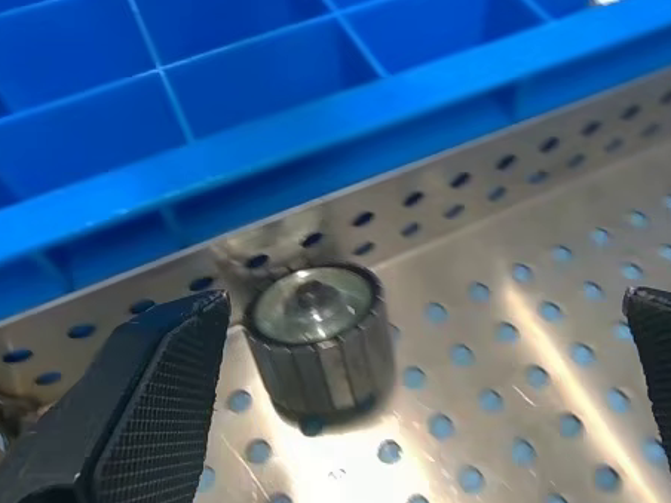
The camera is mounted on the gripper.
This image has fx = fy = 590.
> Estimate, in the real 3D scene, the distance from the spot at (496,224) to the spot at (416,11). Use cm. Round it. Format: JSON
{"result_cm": 8}
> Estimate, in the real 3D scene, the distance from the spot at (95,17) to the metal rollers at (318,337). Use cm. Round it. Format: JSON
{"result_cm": 15}
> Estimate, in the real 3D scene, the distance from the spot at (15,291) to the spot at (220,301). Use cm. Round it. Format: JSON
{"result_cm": 8}
